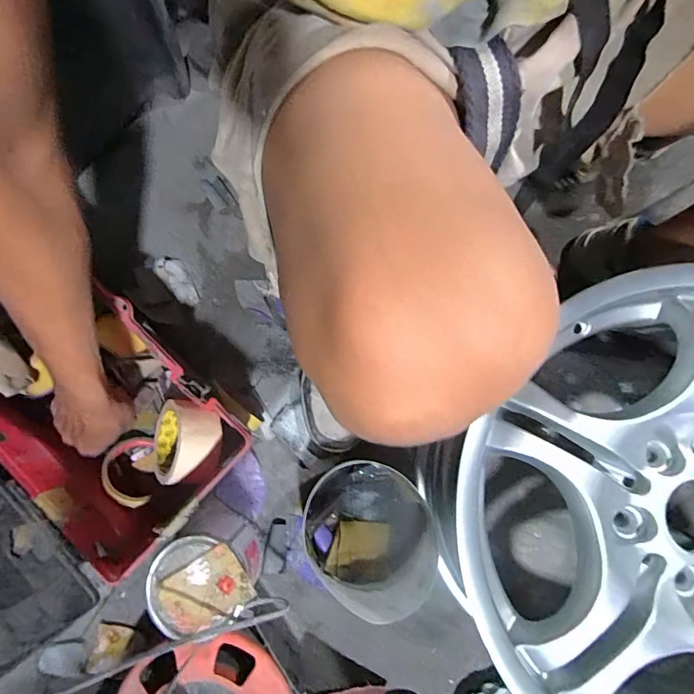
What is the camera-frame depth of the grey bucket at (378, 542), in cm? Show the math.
Edges: (371, 460), (372, 624)
Physical size parallel to the image plane ~ 19.9 cm
Size in the image = sqrt((372 - 371)**2 + (624 - 460)**2) = 164 px
Focal length ~ 440 px
Depth = focal length * physical size / size in the image = 440 * 19.9 / 164 = 53.4 cm
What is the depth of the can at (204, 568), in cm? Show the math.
Edges: (253, 521), (157, 630)
Physical size parallel to the image plane ~ 16.8 cm
Size in the image = sqrt((253 - 157)**2 + (630 - 521)**2) = 145 px
Depth = focal length * physical size / size in the image = 440 * 16.8 / 145 = 51.0 cm
